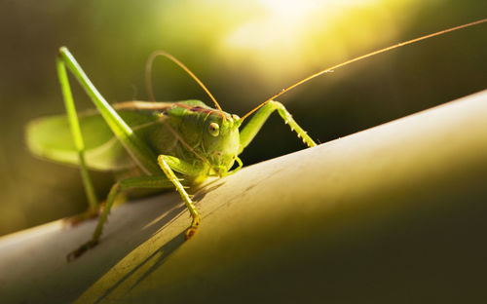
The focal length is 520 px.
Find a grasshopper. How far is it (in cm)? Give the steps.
Pixel: (155, 135)
Opposite edges: (38, 155), (486, 19)
Apparent size = √((486 - 38)² + (155 - 19)²) = 468 px
Actual size ≈ 6.3 cm
Distance = focal length × actual size / apparent size = 520 × 6.3 / 468 = 7.0 cm
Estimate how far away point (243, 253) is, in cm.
3.8
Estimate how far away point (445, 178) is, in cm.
3.6
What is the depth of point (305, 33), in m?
0.089
